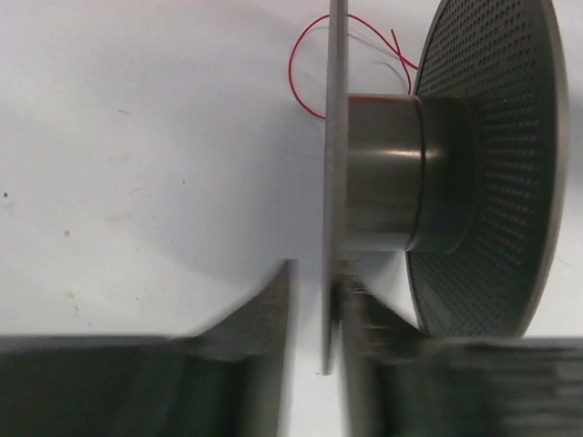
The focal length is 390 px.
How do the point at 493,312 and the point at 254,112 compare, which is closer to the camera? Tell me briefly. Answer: Pretty sure it's the point at 493,312.
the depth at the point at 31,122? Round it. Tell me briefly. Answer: Depth: 0.33m.
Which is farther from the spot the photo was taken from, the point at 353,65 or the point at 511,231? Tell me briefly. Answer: Looks like the point at 353,65.
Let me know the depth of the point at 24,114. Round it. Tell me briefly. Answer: It's 0.33m away.
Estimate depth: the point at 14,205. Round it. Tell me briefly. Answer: Its depth is about 0.32m.
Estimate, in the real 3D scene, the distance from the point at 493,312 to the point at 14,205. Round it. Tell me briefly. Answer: approx 0.34m
